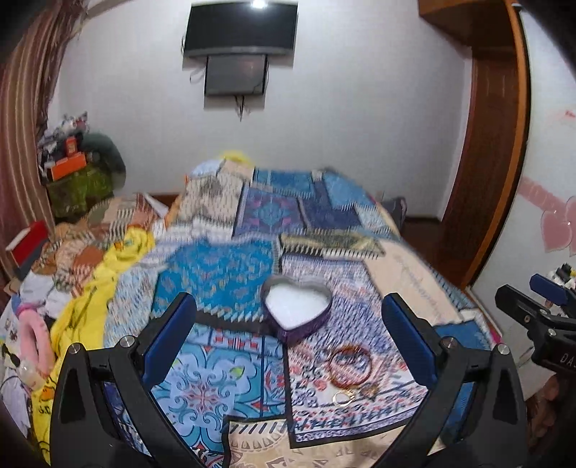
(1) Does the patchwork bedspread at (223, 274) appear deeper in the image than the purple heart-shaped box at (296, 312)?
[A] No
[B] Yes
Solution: [B]
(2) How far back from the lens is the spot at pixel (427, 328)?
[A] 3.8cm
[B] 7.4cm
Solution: [B]
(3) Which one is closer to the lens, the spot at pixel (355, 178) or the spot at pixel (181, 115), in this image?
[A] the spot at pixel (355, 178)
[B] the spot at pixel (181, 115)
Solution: [B]
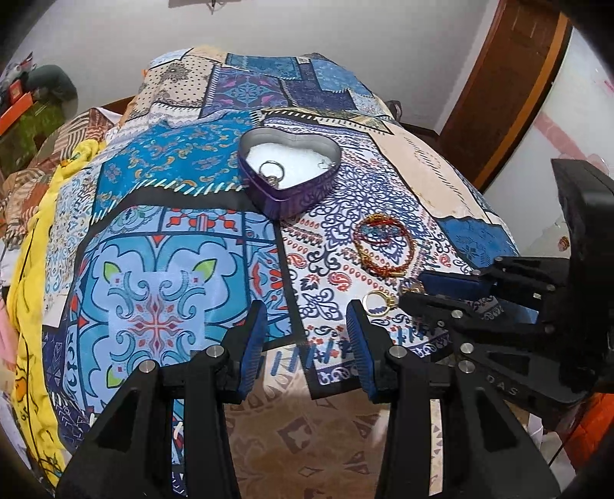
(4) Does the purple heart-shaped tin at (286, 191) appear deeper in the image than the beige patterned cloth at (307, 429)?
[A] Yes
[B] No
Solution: [A]
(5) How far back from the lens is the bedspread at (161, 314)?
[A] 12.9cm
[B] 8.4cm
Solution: [A]
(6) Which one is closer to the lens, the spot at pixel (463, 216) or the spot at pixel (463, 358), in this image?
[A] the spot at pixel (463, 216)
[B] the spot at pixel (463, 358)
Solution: [B]
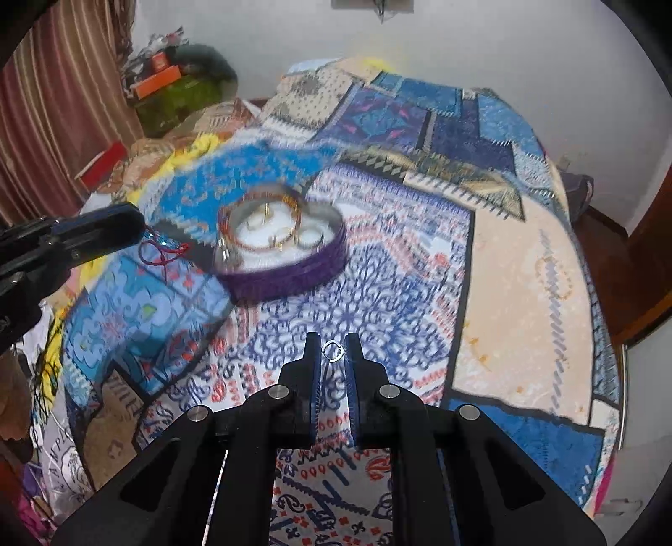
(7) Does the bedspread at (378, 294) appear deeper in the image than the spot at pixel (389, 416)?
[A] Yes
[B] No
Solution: [A]
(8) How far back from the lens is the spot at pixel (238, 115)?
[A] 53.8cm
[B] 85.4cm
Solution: [B]
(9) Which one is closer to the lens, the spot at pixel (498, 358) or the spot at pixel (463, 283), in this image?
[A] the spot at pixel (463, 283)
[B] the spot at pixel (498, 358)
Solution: [B]
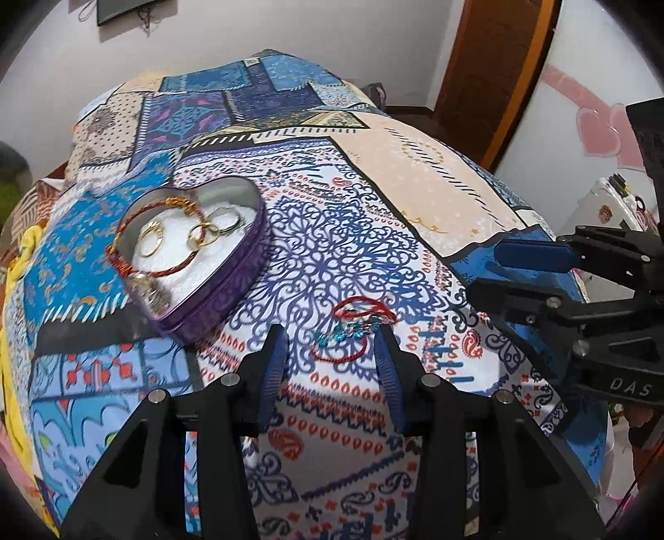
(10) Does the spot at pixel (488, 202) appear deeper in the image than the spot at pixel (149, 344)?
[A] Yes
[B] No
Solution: [A]
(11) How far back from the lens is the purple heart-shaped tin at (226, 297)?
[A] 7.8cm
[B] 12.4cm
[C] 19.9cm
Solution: [B]
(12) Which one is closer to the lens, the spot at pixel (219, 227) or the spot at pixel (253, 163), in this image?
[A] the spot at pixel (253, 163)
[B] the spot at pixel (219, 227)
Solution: [B]
